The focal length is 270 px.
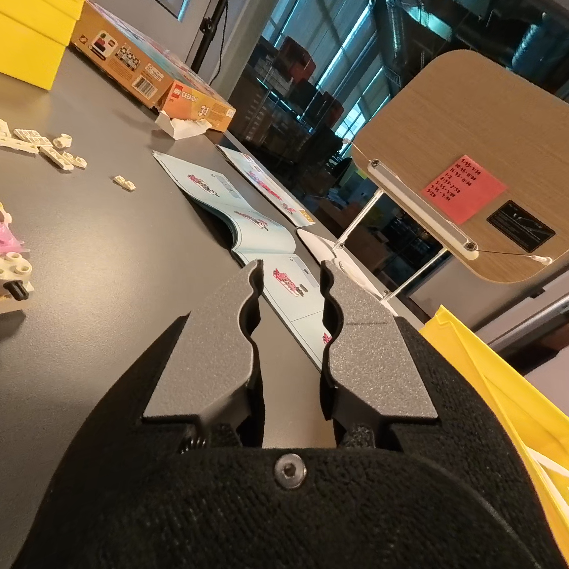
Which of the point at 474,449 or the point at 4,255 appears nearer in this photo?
the point at 474,449

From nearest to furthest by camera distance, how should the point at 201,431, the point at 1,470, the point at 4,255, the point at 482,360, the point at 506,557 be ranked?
the point at 506,557 → the point at 201,431 → the point at 1,470 → the point at 4,255 → the point at 482,360

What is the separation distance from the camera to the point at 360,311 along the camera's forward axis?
0.096 metres

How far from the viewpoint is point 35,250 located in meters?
0.161

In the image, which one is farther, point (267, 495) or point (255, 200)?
point (255, 200)

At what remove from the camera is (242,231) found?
0.296 metres

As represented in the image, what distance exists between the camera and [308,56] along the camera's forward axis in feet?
11.553

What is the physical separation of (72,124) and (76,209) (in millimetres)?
144

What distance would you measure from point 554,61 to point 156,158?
4.433 metres

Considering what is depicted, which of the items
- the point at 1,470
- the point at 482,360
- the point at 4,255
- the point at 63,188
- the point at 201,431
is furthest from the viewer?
the point at 482,360

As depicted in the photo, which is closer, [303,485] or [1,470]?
[303,485]

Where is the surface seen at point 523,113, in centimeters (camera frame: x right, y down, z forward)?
(34.0, -24.2, 36.7)

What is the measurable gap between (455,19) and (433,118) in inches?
174.92

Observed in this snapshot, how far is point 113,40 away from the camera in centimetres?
41.5

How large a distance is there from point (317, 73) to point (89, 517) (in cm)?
594.3

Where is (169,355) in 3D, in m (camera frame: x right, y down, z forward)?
(-0.034, 0.021, 0.081)

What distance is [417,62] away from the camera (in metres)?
4.259

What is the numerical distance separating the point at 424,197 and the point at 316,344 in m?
0.298

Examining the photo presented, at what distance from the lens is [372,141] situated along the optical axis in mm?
445

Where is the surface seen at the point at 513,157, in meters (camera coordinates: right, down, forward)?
(0.324, -0.179, 0.364)

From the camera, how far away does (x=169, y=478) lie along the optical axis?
0.050 m

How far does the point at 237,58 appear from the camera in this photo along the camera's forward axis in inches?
121.15

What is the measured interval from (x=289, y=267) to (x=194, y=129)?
0.346 metres
